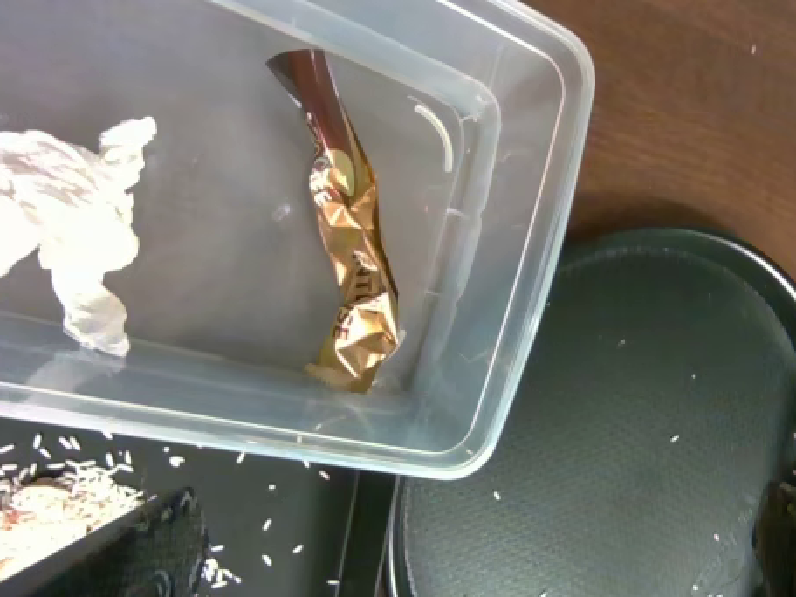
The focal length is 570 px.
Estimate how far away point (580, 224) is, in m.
0.356
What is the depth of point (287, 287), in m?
0.290
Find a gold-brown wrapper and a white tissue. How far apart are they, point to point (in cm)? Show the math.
Gold-brown wrapper: pixel (362, 343), depth ≈ 27.7 cm
White tissue: pixel (39, 194), depth ≈ 21.0 cm
Gap across the image ≈ 12.3 cm
Depth gap = 27.7 - 21.0 = 6.7 cm
Distance = sqrt(gap across the image^2 + depth gap^2) = sqrt(12.3^2 + 6.7^2) = 14.0 cm
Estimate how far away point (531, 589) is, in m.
0.365
